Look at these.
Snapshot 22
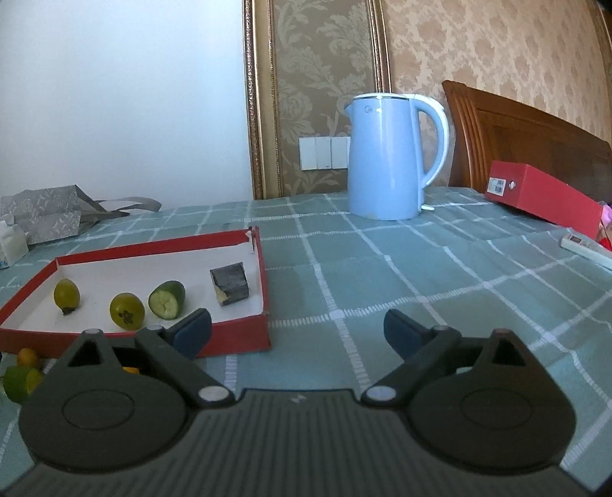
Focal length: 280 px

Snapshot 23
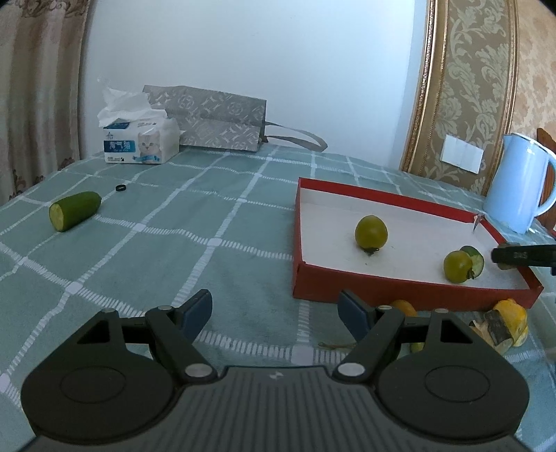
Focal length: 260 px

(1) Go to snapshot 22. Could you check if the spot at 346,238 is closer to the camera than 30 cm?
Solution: No
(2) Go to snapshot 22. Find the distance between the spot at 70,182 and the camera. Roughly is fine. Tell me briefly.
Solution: That's 72 cm.
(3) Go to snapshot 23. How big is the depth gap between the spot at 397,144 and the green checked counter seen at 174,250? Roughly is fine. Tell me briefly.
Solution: Approximately 51 cm.
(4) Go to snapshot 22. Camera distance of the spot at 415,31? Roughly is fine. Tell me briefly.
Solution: Around 70 cm.
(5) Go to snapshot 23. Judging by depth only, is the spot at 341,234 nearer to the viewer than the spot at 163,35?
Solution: Yes
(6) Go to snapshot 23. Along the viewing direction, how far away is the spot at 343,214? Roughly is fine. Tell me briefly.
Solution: 32 cm from the camera.
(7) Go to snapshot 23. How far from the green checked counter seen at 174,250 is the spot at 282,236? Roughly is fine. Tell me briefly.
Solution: Around 11 cm, point to point.
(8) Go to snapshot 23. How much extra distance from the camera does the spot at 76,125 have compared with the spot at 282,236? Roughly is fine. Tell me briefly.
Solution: Roughly 52 cm.
